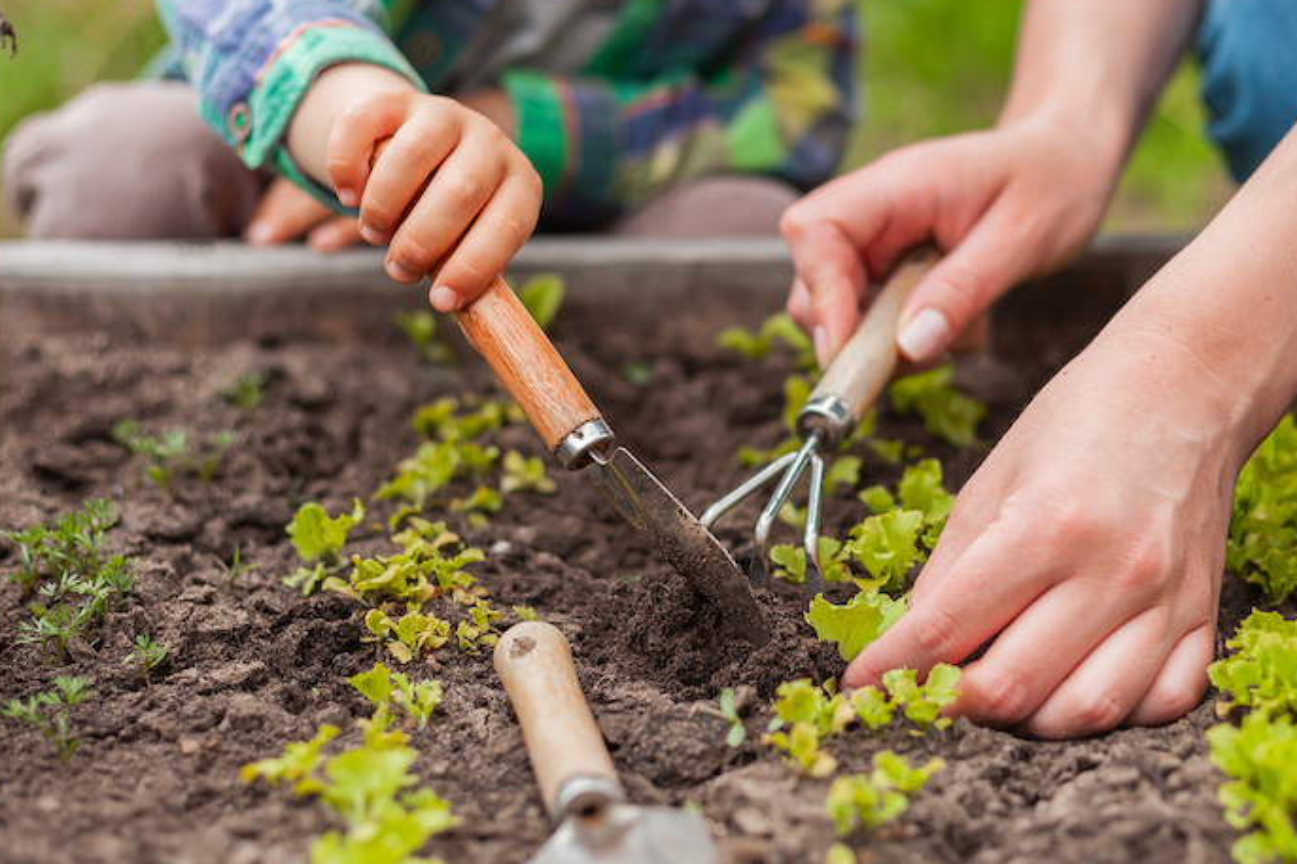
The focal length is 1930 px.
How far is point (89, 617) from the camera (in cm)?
68.0
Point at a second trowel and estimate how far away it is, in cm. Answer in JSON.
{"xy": [604, 454], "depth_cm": 64.0}
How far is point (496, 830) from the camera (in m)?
0.57
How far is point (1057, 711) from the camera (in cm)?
61.5
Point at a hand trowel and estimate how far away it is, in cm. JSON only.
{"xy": [598, 834], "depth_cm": 54.0}
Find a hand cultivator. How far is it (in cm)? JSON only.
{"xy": [829, 420], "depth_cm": 71.1}
